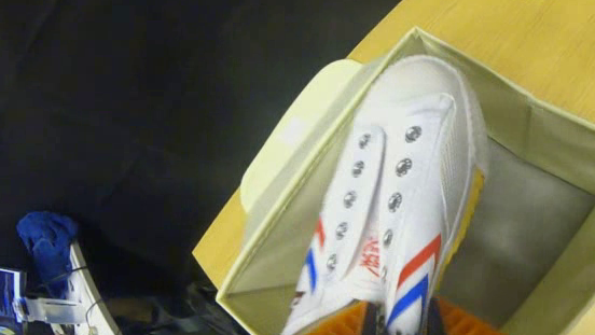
The z-distance from the camera to the box lid at x=287, y=136 is forty-nine centimetres.
Along the camera's viewing axis, the spot at pixel x=414, y=42 is twenty-one centimetres out.
Of the spot at pixel x=185, y=204 and the spot at pixel x=164, y=9, the lower depth value goes to the spot at pixel x=164, y=9.
In camera coordinates, the spot at pixel x=419, y=260 has a depth of twelve centimetres.
